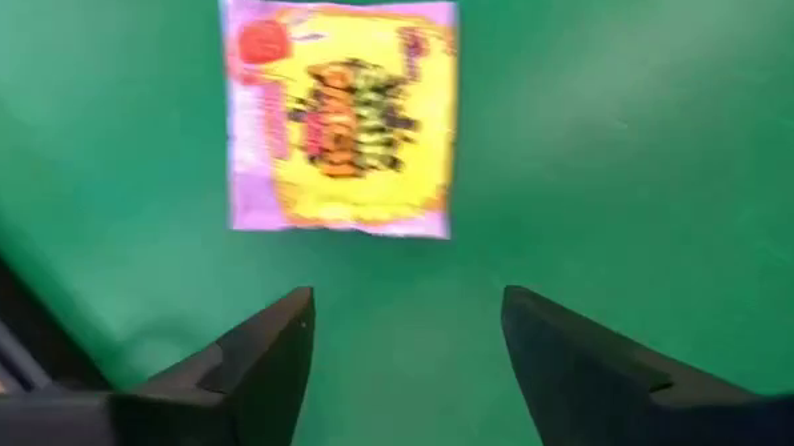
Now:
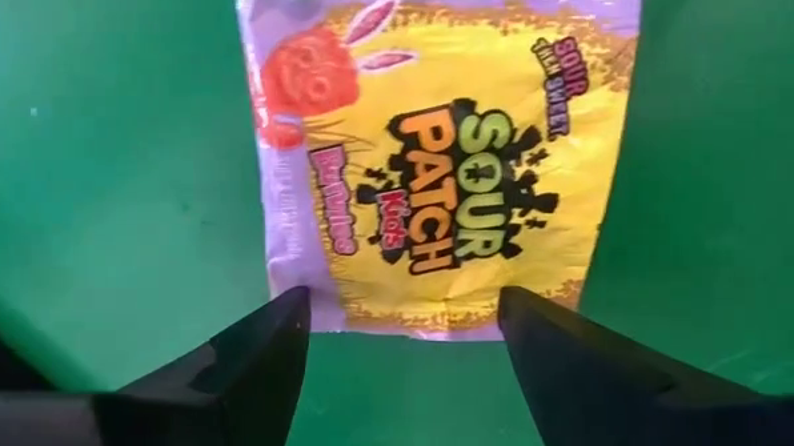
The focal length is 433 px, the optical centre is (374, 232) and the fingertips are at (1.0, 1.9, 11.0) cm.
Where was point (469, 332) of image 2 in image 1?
[378, 228]
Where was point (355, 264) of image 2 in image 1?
[289, 167]
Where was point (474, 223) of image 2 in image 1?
[368, 139]
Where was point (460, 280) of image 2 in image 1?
[364, 187]
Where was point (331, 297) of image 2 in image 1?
[271, 194]
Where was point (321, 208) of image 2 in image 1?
[267, 123]
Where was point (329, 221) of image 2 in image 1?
[272, 133]
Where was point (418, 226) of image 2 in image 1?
[330, 139]
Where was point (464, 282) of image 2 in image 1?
[368, 189]
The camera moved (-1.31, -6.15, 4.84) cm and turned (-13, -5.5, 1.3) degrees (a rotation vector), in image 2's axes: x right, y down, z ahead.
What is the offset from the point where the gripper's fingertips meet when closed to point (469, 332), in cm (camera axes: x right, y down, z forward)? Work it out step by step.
In image 1: (378, 228)
Lens distortion: small
With the camera's turn undone = (378, 228) rotated by (13, 5.5, -1.3) degrees = (419, 127)
Disparity in y = 127 - 332 = -205 px
Pixels from centre = 127 - 232 = -105 px
Depth = (focal length * move down - pixels from centre * move ahead) / disparity = (433 * (-6.15) - (-105) * 4.84) / (-205) = (-2662.95 - (-508.2)) / (-205) = -2154.75 / (-205) = 10.5 cm
Right of the camera = (x - centre x) * depth / focal length = (469 - 374) * 10.5 / 433 = 2.3 cm
Down from the camera = (y - centre y) * depth / focal length = (332 - 232) * 10.5 / 433 = 2.4 cm
Offset = (right, down, depth) - fingertips = (2.3, 2.4, 10.5) - (1.0, 1.9, 11.0) = (1.3, 0.5, -0.5) cm
Between the fingers? yes
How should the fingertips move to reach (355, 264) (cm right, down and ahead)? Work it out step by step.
In image 1: (289, 167)
Lens distortion: small
With the camera's turn undone = (289, 167) rotated by (13, 5.5, -1.3) degrees = (325, 64)
Disparity in y = 64 - 264 = -200 px
Pixels from centre = 64 - 232 = -168 px
Depth = (focal length * move down - pixels from centre * move ahead) / disparity = (433 * (-6.15) - (-168) * 4.84) / (-200) = (-2662.95 - (-813.12)) / (-200) = -1849.83 / (-200) = 9.2 cm
Right of the camera = (x - centre x) * depth / focal length = (355 - 374) * 9.2 / 433 = -0.4 cm
Down from the camera = (y - centre y) * depth / focal length = (264 - 232) * 9.2 / 433 = 0.7 cm
Offset = (right, down, depth) - fingertips = (-0.4, 0.7, 9.2) - (1.0, 1.9, 11.0) = (-1.4, -1.2, -1.8) cm
Between the fingers? maybe
